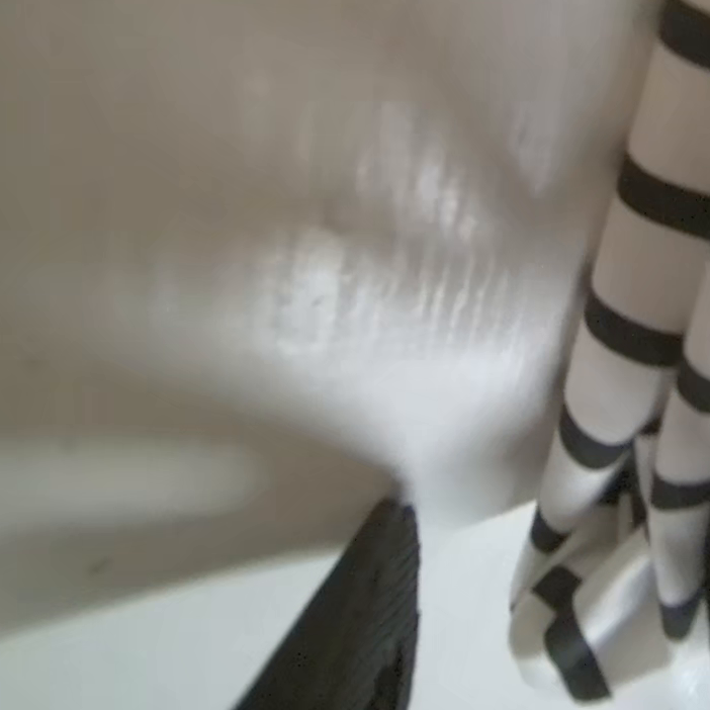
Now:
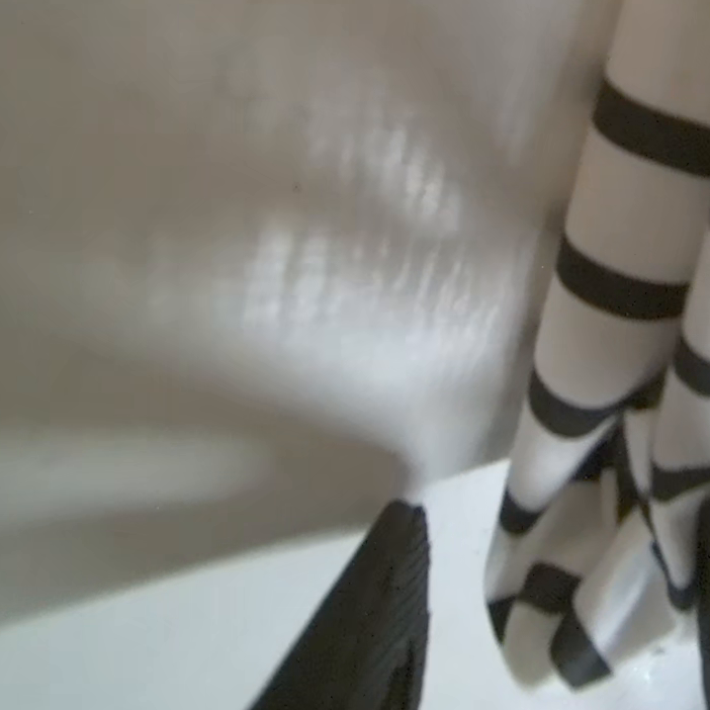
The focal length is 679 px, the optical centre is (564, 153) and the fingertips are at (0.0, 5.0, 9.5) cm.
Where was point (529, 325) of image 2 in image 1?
[560, 371]
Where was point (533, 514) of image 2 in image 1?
[561, 535]
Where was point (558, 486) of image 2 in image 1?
[582, 510]
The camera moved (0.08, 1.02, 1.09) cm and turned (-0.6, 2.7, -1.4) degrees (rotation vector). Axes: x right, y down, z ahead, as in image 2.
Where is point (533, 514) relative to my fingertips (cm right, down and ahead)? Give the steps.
Same point in image 1: (561, 535)
Lens distortion: small, but non-square pixels can throw off triangulation
Estimated depth ≈ 9.3 cm
Right of the camera ≈ -0.4 cm
Down from the camera ≈ 4.6 cm
Offset = (right, down, depth) − fingertips = (-0.4, 4.6, 9.3) − (0.0, 5.0, 9.5) = (-0.4, -0.4, -0.2) cm
Is that point where the fingertips would close? yes
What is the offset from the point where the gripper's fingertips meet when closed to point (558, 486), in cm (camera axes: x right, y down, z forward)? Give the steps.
Same point in image 1: (582, 510)
Lens distortion: small, but non-square pixels can throw off triangulation
Estimated depth ≈ 9.2 cm
Right of the camera ≈ -0.1 cm
Down from the camera ≈ 4.2 cm
Offset = (right, down, depth) − fingertips = (-0.1, 4.2, 9.2) − (0.0, 5.0, 9.5) = (-0.1, -0.8, -0.3) cm
Is that point where the fingertips would close? yes
